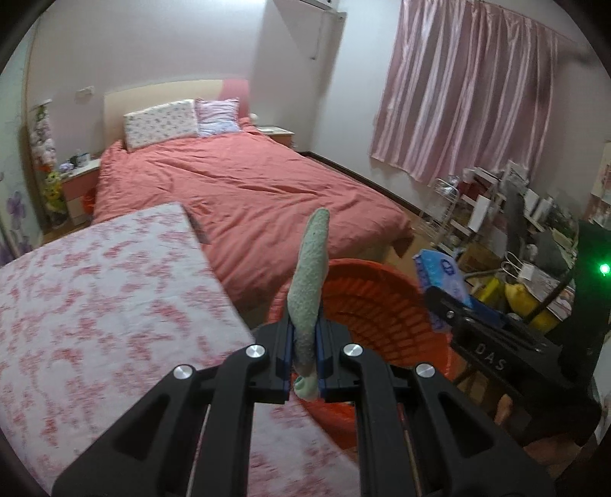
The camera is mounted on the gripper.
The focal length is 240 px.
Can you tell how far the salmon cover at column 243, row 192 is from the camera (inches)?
41.8 inches or so.
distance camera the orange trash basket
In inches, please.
16.2 inches from the camera.
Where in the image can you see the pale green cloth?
column 308, row 283
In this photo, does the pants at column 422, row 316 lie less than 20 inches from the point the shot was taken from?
I can't spot any pants.
